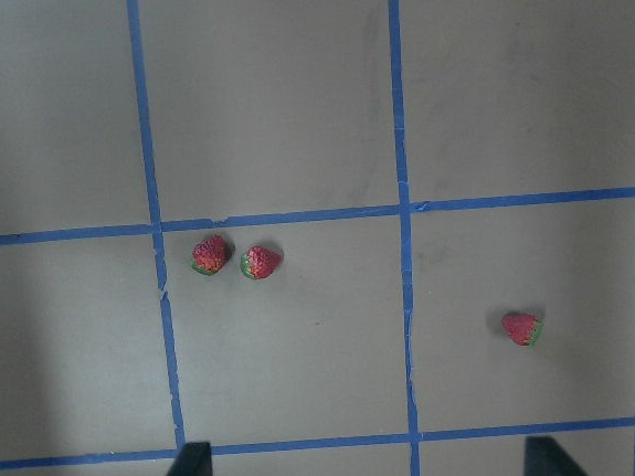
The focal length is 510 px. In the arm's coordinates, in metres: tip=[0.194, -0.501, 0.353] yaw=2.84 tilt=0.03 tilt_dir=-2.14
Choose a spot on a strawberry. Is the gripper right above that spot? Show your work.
Strawberry: at (525, 328)
Going straight down, the gripper lands at: (339, 296)
Error right in the picture ≈ 0.176 m
Error up in the picture ≈ -0.032 m
Picture right, in the arm's axes = (cos(yaw), sin(yaw)) = (cos(2.84), sin(2.84)) = (-0.955, 0.297)
Picture up, in the arm's axes = (-sin(yaw), cos(yaw)) = (-0.297, -0.955)
Move = error right · picture right + error up · picture up = 0.176 · (-0.955, 0.297) + (-0.032) · (-0.297, -0.955) = (-0.159, 0.083) m
New position = tip + move = (0.194, -0.501) + (-0.159, 0.083) = (0.035, -0.418) m
Distance to move = √((-0.159)² + 0.083²) = 0.179 m
Lined up (within 0.02 m)? 0.179 ≥ 0.02, so no
